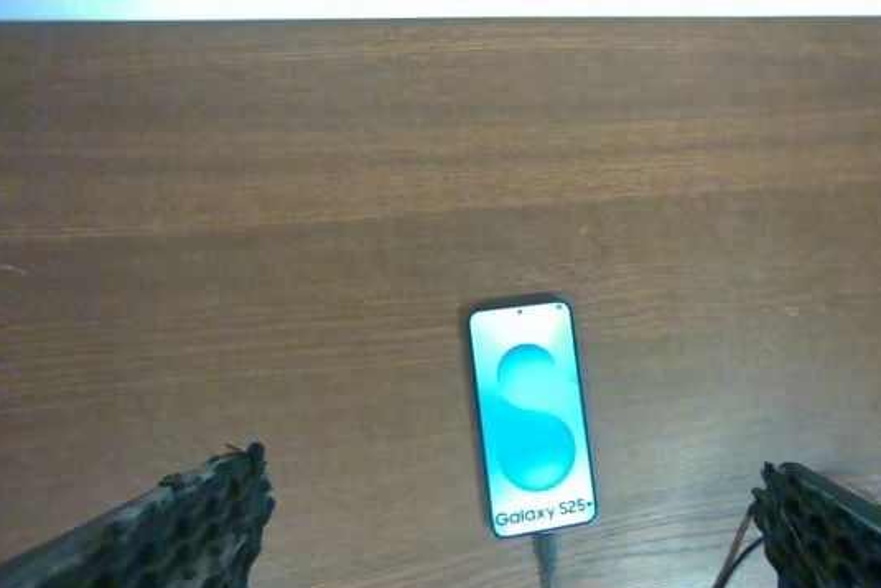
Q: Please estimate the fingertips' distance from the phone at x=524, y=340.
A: 283 millimeters
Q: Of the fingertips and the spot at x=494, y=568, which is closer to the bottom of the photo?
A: the spot at x=494, y=568
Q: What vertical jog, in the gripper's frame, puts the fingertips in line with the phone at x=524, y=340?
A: down: 121 millimeters
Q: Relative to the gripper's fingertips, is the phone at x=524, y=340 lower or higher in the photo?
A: higher
